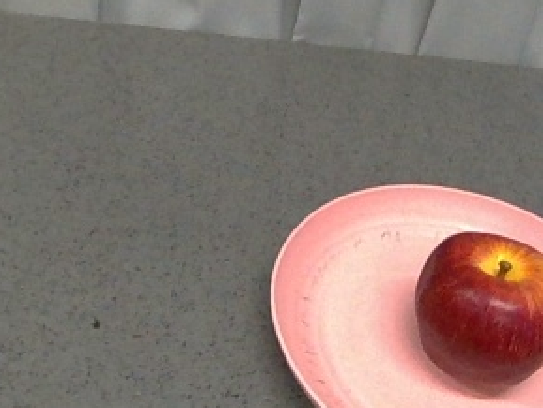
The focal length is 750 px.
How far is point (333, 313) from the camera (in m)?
0.455
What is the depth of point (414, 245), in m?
0.508
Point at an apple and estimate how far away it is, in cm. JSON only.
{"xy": [491, 307], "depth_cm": 38.0}
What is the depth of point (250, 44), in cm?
75.1
